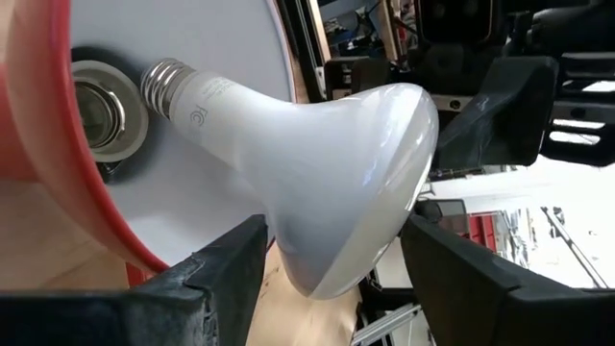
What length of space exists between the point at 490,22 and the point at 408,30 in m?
1.886

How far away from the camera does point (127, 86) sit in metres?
0.171

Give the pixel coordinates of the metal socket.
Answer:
(91,115)

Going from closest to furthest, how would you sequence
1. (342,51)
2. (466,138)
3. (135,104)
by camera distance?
(466,138)
(135,104)
(342,51)

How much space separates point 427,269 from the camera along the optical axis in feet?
0.284

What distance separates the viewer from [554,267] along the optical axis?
13.761ft

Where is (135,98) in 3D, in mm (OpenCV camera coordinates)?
(-98, -43, 174)

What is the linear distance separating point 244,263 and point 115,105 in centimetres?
14.3

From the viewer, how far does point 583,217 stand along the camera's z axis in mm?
3983

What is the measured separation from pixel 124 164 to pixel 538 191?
519.7 cm

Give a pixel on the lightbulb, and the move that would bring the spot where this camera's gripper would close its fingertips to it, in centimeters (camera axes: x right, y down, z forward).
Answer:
(327, 163), offset (-0.5, -2.3, -1.4)

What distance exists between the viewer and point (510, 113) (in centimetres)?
16.2

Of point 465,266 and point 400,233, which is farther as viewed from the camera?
point 400,233

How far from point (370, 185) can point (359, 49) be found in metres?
2.633

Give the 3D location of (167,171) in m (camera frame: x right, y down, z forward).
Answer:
(-0.084, -0.002, 0.184)

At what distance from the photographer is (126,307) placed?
0.118 feet

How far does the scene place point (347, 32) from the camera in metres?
2.299

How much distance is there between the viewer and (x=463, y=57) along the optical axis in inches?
7.77

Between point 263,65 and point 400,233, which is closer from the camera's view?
point 400,233
